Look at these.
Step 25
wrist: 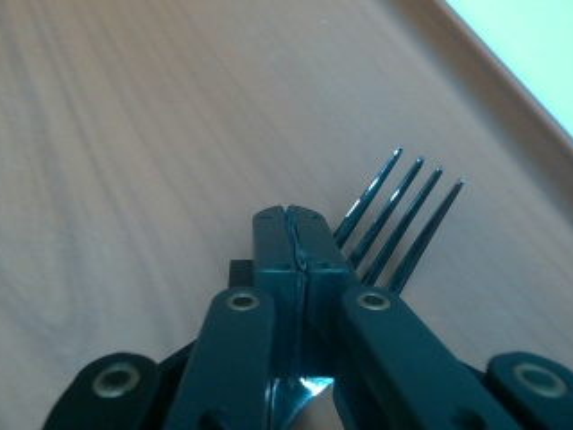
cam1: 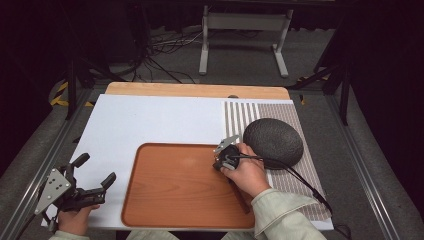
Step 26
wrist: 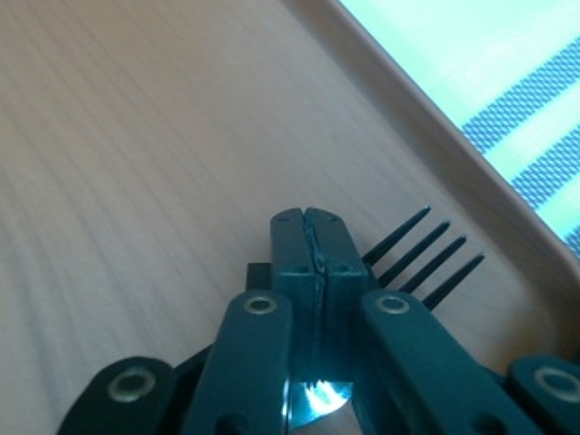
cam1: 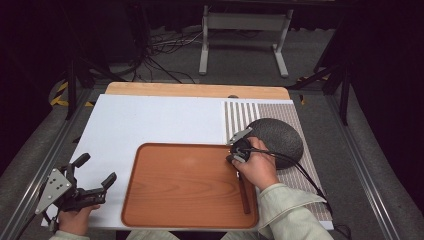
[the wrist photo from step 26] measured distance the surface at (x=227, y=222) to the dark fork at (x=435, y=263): 6.1 cm
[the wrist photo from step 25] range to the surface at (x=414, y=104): 12.8 cm
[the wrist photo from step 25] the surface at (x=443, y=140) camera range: 12.5 cm
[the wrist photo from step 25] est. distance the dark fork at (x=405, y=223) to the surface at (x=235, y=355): 7.7 cm
